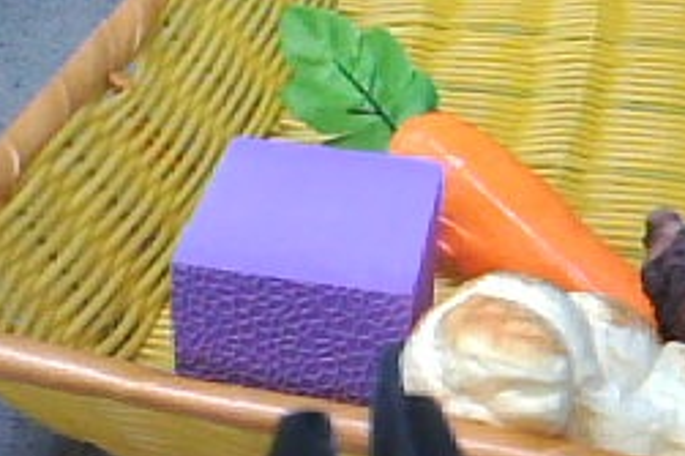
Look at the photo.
real distance the purple sponge near (301,268) to the green leaf near (356,88) ... 12.6 centimetres
the green leaf near (356,88)_width ... 5.4 centimetres
